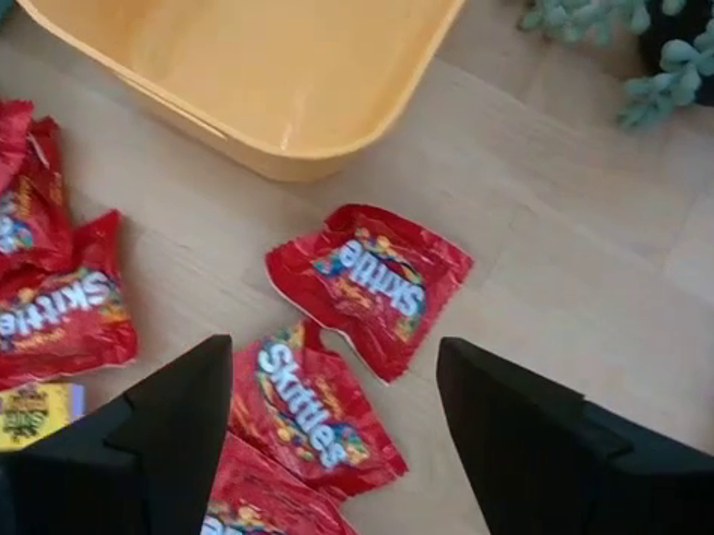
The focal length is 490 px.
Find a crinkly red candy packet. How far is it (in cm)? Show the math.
Location: (301, 412)
Opposite edges: (257, 342), (347, 497)
Size in pixels = √((347 - 257)² + (497 - 342)²) = 179 px
Physical size ≈ 7.6 cm
Depth = focal length · physical size / size in pixels = 490 · 7.6 / 179 = 20.8 cm
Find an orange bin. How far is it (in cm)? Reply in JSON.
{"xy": [278, 74], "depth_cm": 23.2}
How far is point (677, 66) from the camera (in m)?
0.185
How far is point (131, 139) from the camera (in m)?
0.232
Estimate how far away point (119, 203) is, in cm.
22.9
